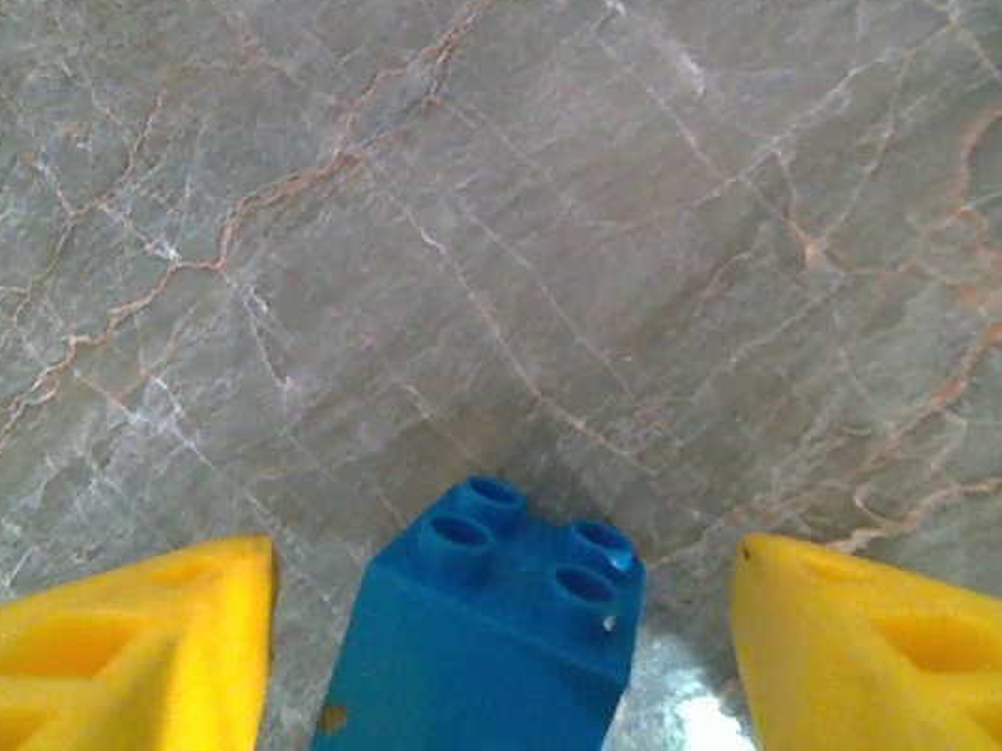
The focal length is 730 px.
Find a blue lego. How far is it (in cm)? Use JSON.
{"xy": [493, 618], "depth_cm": 8.0}
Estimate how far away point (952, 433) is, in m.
0.096
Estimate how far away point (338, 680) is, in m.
0.085
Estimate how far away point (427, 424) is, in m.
0.114
